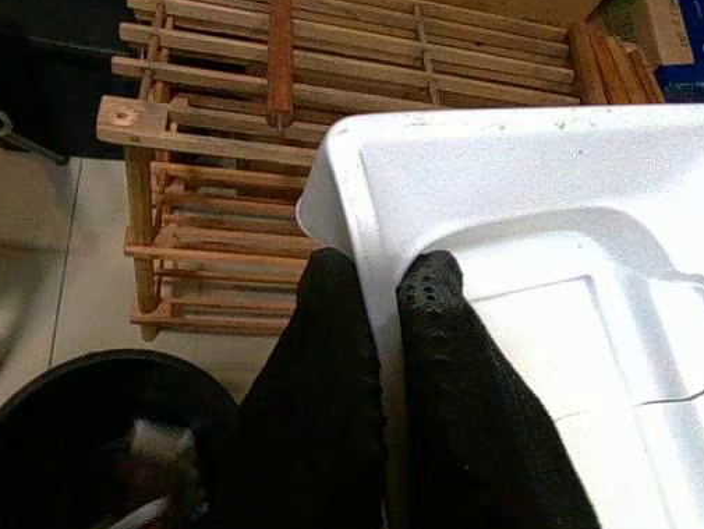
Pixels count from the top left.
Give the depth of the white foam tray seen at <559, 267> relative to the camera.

12.5 centimeters.

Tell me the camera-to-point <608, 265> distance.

12.8 centimeters.

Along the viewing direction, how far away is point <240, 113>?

45.8 centimeters.

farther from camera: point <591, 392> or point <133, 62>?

Point <133, 62>.

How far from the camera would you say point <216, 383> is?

58.3 centimeters.

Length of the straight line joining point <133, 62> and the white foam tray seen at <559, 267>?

43.4 centimeters.

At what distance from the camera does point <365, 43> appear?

54.7 centimeters.

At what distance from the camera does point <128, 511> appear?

66.6 centimeters.

